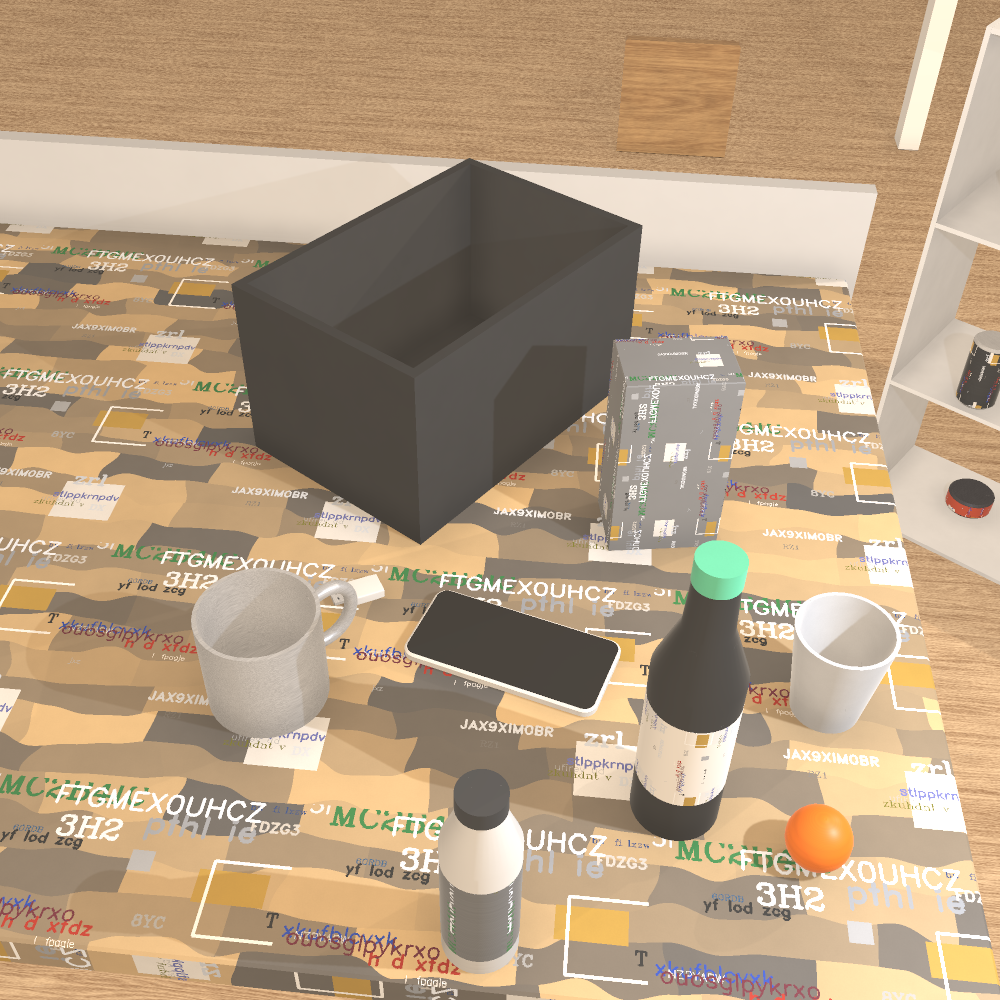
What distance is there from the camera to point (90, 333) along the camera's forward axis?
1.219m

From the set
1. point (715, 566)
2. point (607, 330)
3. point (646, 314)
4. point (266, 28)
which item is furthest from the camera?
point (266, 28)

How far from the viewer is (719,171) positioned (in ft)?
11.075

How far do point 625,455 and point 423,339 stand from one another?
0.354 meters

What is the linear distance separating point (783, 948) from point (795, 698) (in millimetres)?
184

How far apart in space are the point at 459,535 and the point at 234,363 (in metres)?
0.333

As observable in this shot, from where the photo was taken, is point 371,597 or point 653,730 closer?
point 653,730

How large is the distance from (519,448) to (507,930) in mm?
467

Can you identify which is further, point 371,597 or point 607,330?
point 607,330

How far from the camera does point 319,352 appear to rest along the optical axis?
0.945m

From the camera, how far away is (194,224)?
1.358m

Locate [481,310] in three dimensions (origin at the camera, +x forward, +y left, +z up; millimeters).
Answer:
(1240, 19, 196)

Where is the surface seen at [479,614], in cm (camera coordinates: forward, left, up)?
(92.8, 1.6, -8.8)

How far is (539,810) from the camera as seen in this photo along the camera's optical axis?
80.7 cm

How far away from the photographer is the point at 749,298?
1.289 metres

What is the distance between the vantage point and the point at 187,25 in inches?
162.34

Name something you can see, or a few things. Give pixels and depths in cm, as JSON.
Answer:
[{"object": "bottle", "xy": [480, 875], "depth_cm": 65.0}, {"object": "mug", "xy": [261, 629], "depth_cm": 89.5}]

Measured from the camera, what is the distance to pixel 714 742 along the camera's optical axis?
72.3cm
